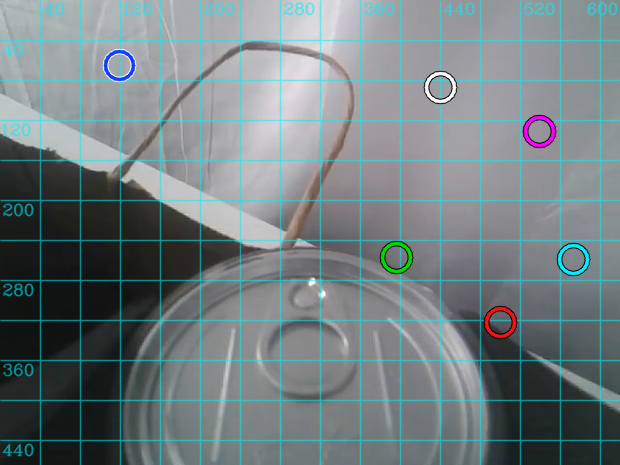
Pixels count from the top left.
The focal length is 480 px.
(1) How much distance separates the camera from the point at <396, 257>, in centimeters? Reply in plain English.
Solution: The point at <396, 257> sits about 59 cm away.
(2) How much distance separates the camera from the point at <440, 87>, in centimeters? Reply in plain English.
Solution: The depth is 45 cm.
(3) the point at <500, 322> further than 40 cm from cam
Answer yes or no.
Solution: yes
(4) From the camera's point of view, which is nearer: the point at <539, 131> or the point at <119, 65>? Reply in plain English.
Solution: The point at <539, 131> is in front.
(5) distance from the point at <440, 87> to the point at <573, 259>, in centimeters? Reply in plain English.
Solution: It comes to 22 cm.
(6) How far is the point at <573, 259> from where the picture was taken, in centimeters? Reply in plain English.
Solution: 48 cm.
